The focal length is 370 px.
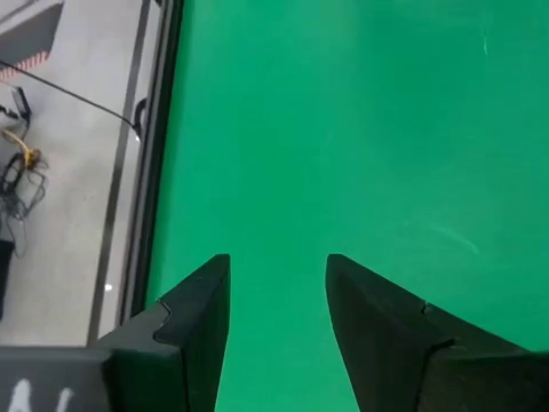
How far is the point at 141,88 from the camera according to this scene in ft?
6.330

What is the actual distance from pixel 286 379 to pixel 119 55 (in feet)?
7.634

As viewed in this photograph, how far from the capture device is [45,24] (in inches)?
109.81

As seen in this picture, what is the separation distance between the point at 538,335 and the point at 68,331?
1908mm

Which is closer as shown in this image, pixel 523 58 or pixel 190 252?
pixel 523 58

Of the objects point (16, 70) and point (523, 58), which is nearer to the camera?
point (523, 58)

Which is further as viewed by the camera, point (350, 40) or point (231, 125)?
point (231, 125)

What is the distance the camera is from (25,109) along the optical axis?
8.153ft

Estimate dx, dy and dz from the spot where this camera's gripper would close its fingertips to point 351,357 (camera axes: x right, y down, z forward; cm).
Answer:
(1.7, 1.9, -1.4)

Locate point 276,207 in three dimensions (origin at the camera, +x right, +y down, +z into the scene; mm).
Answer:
(1, 2, 313)

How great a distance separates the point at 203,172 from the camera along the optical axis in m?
0.361

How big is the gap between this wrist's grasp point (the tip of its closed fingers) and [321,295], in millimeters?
173

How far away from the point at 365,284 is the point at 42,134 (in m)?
2.749

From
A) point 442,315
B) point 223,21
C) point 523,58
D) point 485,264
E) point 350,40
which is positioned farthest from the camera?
point 223,21

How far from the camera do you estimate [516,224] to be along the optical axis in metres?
0.232

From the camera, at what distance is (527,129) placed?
24.3cm

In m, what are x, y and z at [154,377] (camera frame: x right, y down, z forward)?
(-0.014, 0.021, 0.043)

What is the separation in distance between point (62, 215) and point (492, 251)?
2.153m

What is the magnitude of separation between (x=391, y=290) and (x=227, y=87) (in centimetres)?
33.6

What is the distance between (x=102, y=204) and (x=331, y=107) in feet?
5.773

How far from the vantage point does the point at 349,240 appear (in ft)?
0.906

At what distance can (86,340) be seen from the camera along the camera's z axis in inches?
62.67

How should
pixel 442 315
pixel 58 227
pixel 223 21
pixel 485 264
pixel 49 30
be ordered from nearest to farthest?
pixel 442 315, pixel 485 264, pixel 223 21, pixel 58 227, pixel 49 30

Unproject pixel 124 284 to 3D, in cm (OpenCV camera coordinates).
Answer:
(-14.4, 7.5, 34.4)

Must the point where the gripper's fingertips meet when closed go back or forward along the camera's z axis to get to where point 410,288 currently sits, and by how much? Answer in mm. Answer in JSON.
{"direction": "forward", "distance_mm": 139}

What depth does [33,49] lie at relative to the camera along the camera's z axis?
275.7 cm

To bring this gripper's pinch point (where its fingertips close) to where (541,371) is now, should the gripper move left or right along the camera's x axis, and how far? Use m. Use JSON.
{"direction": "right", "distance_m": 0.027}
